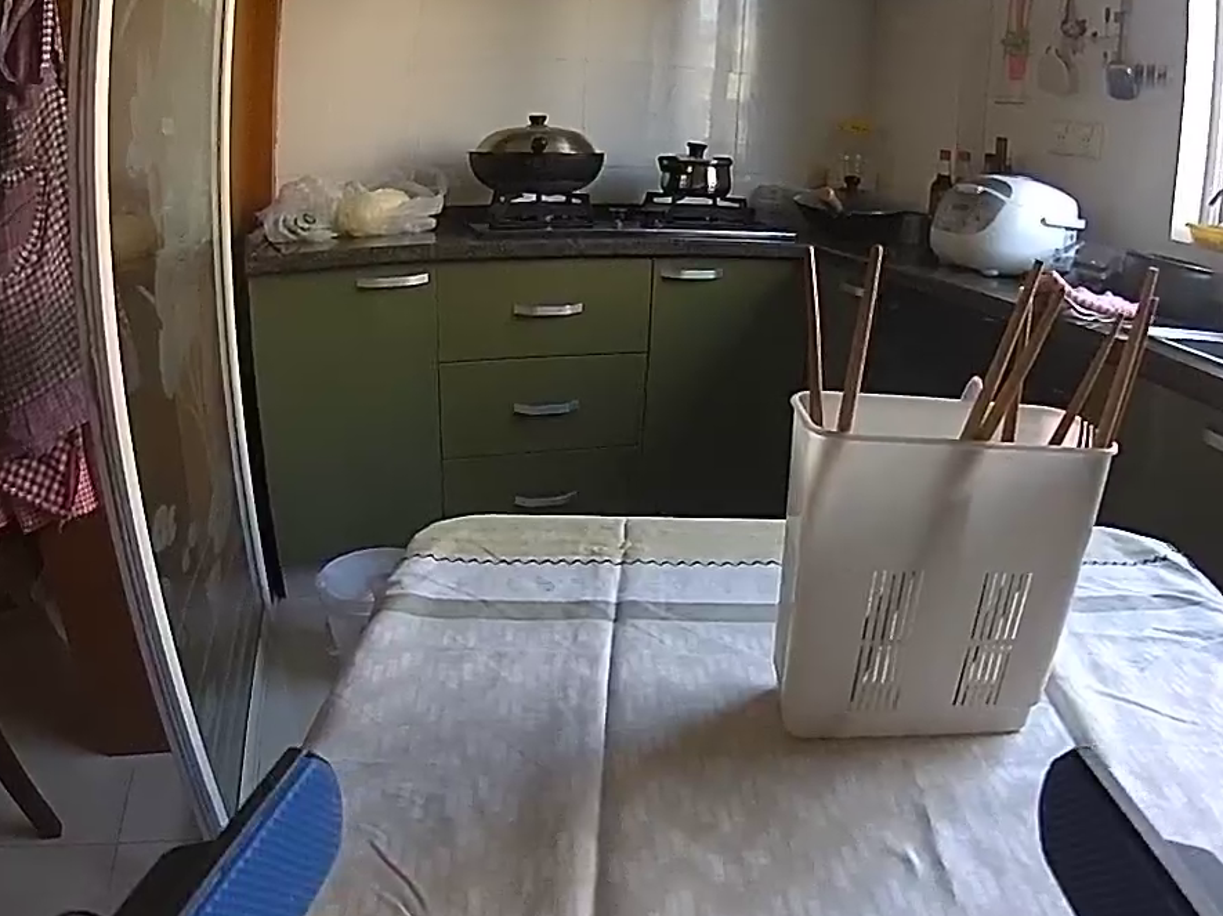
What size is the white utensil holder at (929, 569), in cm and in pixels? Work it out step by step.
Actual size ≈ 16.5 cm
Edge pixels: (930, 734), (955, 401)
Size in the image = √((955 - 930)² + (734 - 401)²) = 334 px
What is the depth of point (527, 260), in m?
1.713
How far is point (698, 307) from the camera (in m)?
1.886
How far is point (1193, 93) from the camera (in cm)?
143.2
